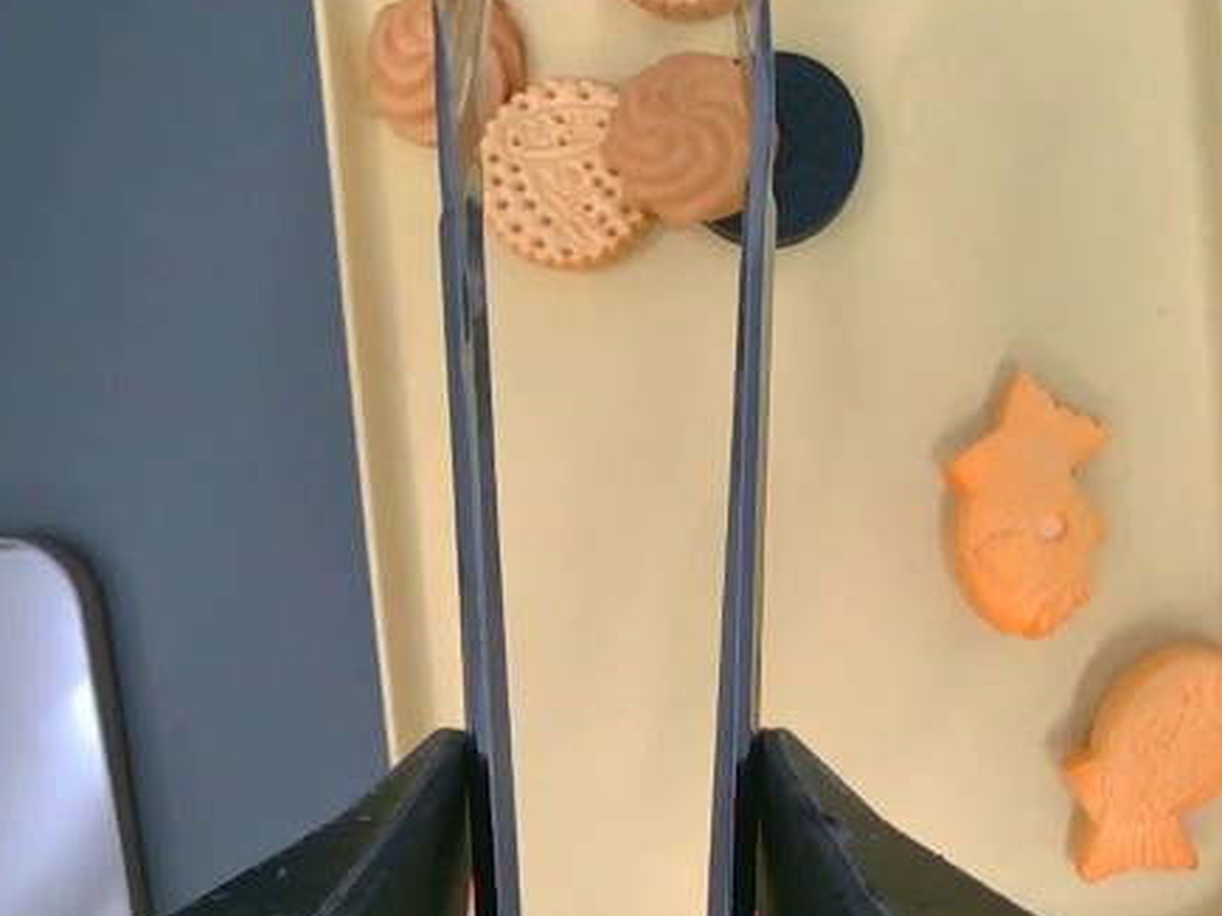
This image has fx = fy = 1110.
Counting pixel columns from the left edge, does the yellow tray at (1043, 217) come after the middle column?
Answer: Yes
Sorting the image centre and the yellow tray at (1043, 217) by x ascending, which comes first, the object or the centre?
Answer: The centre
